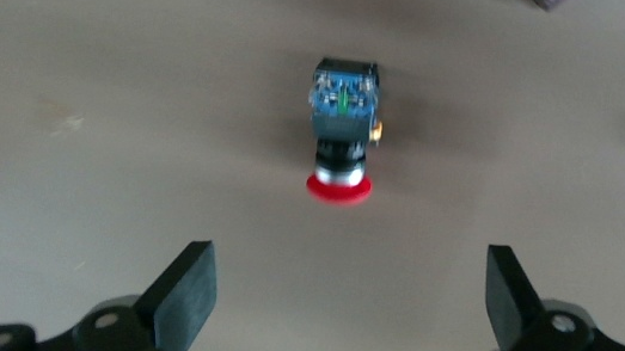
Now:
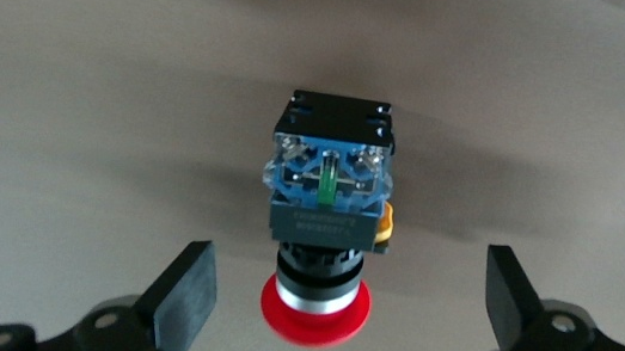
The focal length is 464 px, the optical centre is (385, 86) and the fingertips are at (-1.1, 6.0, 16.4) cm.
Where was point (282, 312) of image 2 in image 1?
[320, 187]
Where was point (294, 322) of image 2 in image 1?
[327, 192]
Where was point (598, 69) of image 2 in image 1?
[492, 37]
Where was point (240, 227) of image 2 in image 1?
[294, 151]
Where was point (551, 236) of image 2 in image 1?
[482, 153]
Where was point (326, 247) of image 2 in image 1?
[343, 141]
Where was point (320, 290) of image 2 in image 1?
[341, 170]
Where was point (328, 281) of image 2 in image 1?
[344, 162]
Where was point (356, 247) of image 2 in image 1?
[360, 140]
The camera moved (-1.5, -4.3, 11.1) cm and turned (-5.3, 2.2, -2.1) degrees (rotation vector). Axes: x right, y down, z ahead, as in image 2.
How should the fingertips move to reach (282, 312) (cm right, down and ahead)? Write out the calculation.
Match in image 1: (320, 187)
Lens distortion: small
Without the rotation = (320, 187) rotated by (5.3, -2.2, 2.1) degrees = (300, 141)
Disparity in y = 141 − 312 = -171 px
Pixels from centre = 141 − 86 = 55 px
Depth = (focal length × move down − pixels from centre × move ahead) ÷ disparity = (464 × (-4.3) − 55 × 11.1) ÷ (-171) = (-1995.2 − 610.5) ÷ (-171) = -2605.7 ÷ (-171) = 15.2 cm
Right of the camera = (x − centre x) × depth ÷ focal length = (282 − 385) × 15.2 ÷ 464 = -3.4 cm
Down from the camera = (y − centre y) × depth ÷ focal length = (312 − 86) × 15.2 ÷ 464 = 7.4 cm
Offset = (right, down, depth) − fingertips = (-3.4, 7.4, 15.2) − (-1.1, 6.0, 16.4) = (-2.3, 1.4, -1.2) cm
Would the fingertips close on that exact spot? maybe
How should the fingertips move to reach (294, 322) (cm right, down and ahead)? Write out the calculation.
Match in image 1: (327, 192)
Lens distortion: small
Without the rotation = (327, 192) rotated by (5.3, -2.2, 2.1) degrees = (307, 146)
Disparity in y = 146 − 322 = -176 px
Pixels from centre = 146 − 86 = 60 px
Depth = (focal length × move down − pixels from centre × move ahead) ÷ disparity = (464 × (-4.3) − 60 × 11.1) ÷ (-176) = (-1995.2 − 666) ÷ (-176) = -2661.2 ÷ (-176) = 15.1 cm
Right of the camera = (x − centre x) × depth ÷ focal length = (294 − 385) × 15.1 ÷ 464 = -3.0 cm
Down from the camera = (y − centre y) × depth ÷ focal length = (322 − 86) × 15.1 ÷ 464 = 7.7 cm
Offset = (right, down, depth) − fingertips = (-3.0, 7.7, 15.1) − (-1.1, 6.0, 16.4) = (-1.9, 1.7, -1.3) cm
Would the fingertips close on that exact spot? maybe
